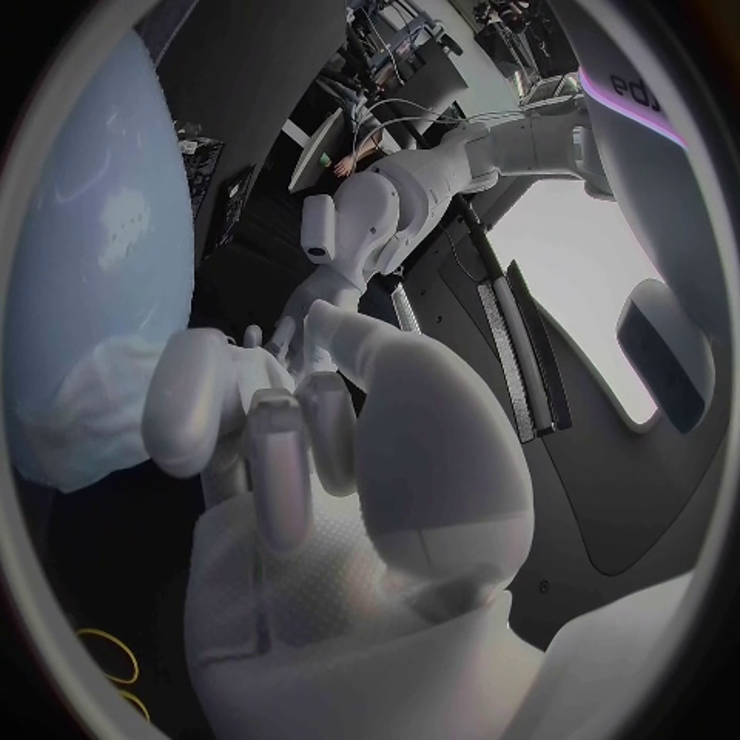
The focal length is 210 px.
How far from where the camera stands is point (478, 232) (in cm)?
51.7

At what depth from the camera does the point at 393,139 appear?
0.950m

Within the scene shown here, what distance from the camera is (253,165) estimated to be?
37.4cm

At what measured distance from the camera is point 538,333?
391 millimetres

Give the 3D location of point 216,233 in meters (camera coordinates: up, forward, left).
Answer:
(0.256, 0.372, 0.347)

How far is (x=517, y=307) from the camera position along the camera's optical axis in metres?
0.447

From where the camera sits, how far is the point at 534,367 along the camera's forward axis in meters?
0.404

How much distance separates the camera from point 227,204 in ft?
1.095

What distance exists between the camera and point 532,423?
0.397 metres

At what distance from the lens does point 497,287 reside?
0.485 m
